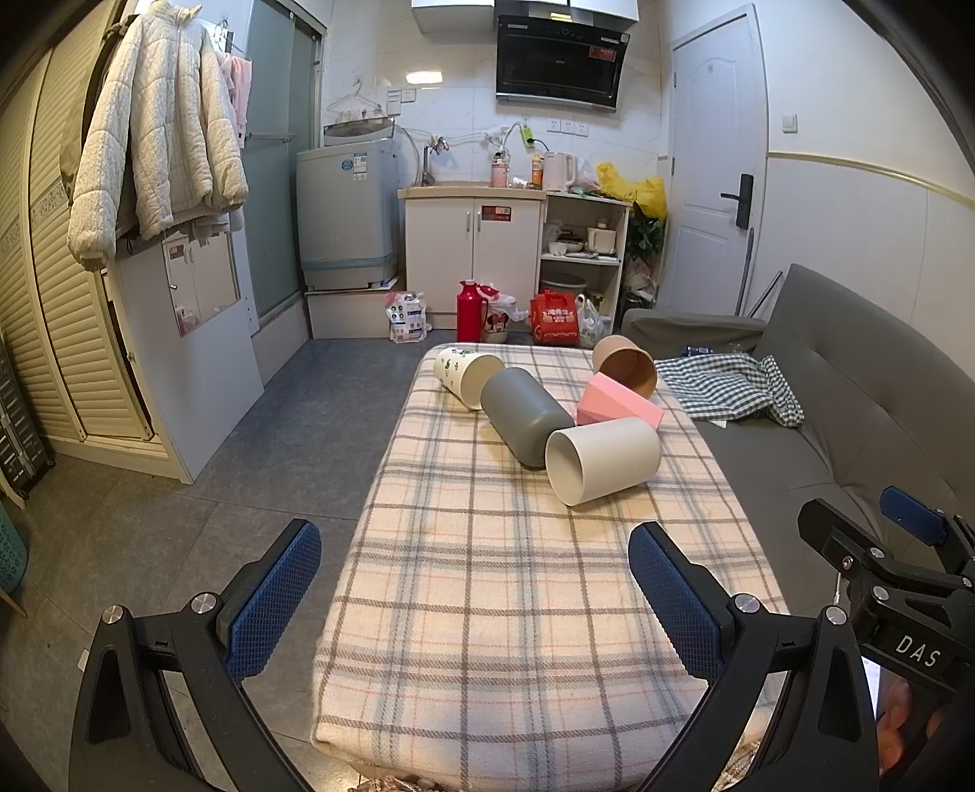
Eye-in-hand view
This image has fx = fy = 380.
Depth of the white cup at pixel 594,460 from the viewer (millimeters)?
Around 312 mm.
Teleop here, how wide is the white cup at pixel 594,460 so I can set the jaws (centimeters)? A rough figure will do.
Close to 7 cm.
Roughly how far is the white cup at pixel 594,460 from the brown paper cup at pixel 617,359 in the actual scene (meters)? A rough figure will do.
My estimate is 0.25 m.
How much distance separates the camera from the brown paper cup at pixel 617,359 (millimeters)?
Around 501 mm.
